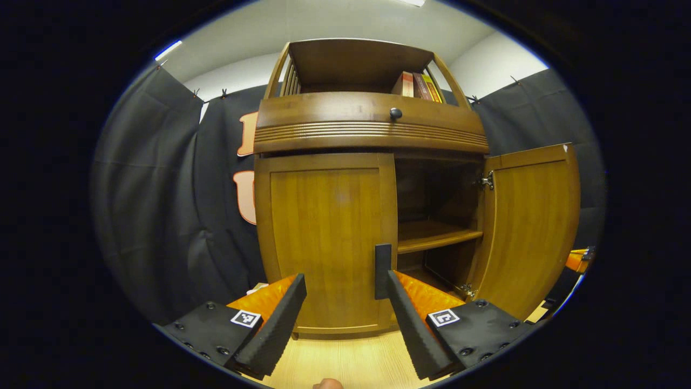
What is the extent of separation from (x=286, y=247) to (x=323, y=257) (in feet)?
0.25

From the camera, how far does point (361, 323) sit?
33.4 cm

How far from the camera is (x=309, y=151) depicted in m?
0.31

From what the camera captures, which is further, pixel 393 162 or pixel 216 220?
pixel 216 220

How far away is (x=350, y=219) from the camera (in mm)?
320

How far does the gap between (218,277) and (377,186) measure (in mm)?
1028

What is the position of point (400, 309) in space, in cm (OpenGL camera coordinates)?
(3.8, -8.8, -8.9)

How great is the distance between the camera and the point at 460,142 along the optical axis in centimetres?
32.0

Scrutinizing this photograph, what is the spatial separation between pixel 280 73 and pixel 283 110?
0.25m

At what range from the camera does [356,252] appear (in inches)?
12.72

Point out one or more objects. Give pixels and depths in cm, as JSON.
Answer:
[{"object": "shoe cabinet", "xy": [372, 124], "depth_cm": 30.7}, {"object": "small dark knob", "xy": [396, 113], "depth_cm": 29.8}]

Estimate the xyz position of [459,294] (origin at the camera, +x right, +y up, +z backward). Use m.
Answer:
(0.402, -0.389, -0.407)

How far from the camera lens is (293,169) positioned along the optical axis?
30.8 cm

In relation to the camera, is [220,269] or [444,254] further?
[220,269]

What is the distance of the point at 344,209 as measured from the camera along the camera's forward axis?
1.044 feet

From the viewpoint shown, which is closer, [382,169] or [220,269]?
[382,169]

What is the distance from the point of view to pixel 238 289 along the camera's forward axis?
77.3 cm

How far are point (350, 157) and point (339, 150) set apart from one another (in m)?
0.03
